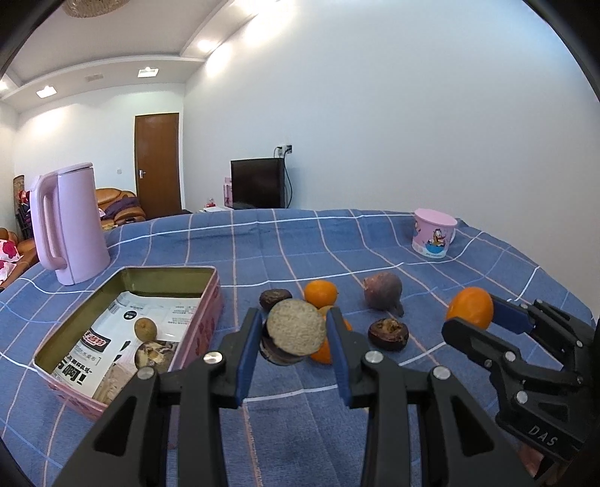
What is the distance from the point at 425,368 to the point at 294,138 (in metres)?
1.766

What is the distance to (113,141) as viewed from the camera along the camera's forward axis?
8.659ft

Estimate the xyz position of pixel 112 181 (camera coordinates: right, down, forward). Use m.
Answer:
(-3.107, -1.287, 2.875)

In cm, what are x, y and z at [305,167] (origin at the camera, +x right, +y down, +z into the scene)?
(9.0, -65.8, 161.1)

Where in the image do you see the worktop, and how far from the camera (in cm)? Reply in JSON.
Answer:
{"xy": [293, 423], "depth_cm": 13.1}

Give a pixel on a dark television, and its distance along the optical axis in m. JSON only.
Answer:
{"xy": [257, 183], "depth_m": 1.836}

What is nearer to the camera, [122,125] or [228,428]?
[228,428]

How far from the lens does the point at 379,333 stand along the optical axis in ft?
0.663

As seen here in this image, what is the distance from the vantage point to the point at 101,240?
0.336 meters

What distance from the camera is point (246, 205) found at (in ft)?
6.710

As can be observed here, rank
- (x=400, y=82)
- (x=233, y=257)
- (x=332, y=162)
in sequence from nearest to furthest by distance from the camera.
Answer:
1. (x=233, y=257)
2. (x=400, y=82)
3. (x=332, y=162)

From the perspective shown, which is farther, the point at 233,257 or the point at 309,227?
the point at 309,227

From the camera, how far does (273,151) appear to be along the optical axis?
5.989 ft

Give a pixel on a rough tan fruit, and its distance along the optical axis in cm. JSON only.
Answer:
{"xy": [296, 326], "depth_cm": 10.9}

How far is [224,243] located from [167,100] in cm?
448.5

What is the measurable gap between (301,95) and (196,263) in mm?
1641

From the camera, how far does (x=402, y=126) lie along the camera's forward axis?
1.006 metres

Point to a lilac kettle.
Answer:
[72, 225]

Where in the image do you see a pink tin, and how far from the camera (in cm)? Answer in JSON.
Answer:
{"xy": [205, 318], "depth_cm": 19.8}

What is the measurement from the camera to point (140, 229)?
413mm

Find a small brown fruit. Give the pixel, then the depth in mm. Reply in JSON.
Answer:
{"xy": [145, 328], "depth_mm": 184}

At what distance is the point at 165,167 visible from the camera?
353.5cm

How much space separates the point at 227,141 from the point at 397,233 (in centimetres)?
246.7
